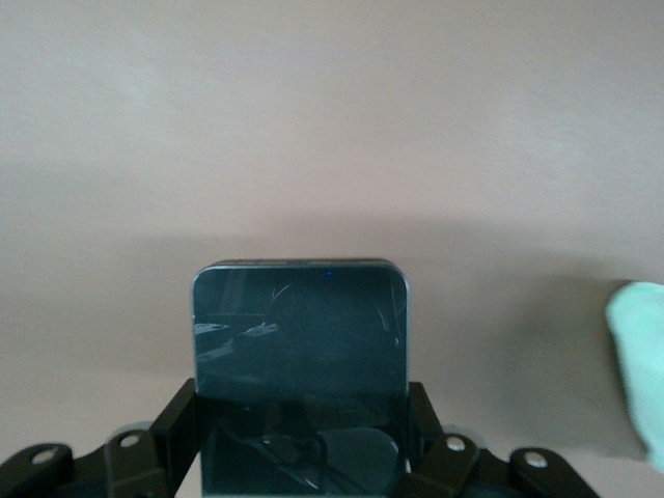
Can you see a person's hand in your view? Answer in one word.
No
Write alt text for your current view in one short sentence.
A dark, glossy, phone-like slab stands between black gripper parts above a plain pale surface, with a light teal object at the right edge.
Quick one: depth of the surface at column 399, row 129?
22.8 centimeters
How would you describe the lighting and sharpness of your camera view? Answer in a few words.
Dim, soft and slightly grainy
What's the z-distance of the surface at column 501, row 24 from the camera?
21.9 centimeters
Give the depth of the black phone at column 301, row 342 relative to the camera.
13.5 centimeters
